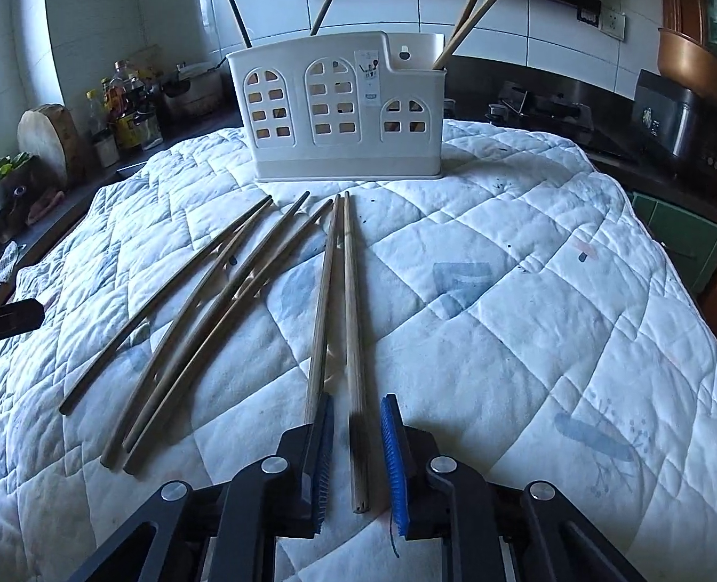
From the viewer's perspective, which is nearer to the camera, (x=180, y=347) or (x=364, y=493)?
(x=364, y=493)

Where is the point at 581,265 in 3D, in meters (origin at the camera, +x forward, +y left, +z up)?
(0.196, -0.159, 0.022)

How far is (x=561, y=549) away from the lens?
0.135ft

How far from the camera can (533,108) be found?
23.45 inches

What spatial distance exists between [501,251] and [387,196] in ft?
0.357

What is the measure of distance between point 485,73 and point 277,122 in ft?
2.760

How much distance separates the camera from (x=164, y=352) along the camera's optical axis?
0.161m

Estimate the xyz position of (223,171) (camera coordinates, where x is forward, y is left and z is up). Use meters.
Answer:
(0.362, 0.164, 0.150)

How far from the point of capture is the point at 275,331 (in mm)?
171

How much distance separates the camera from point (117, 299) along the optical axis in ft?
0.664

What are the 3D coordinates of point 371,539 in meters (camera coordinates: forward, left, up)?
(0.094, -0.005, -0.089)

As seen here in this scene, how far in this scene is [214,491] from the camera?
2.63 inches

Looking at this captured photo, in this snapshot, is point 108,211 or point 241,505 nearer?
point 241,505

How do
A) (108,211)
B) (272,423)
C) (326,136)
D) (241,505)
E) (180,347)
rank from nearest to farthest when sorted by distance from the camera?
(241,505) < (272,423) < (180,347) < (326,136) < (108,211)

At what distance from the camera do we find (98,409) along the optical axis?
0.440ft

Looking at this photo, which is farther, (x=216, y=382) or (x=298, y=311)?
(x=298, y=311)

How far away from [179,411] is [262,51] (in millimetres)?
281

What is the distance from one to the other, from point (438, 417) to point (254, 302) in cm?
12.2

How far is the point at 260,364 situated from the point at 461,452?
103mm

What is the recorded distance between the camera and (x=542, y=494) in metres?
0.060

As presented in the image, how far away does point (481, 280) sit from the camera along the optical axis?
0.190 metres

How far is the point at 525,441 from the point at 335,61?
29.0cm

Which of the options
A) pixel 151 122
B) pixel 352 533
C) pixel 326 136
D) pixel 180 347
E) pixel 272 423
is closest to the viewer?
pixel 352 533
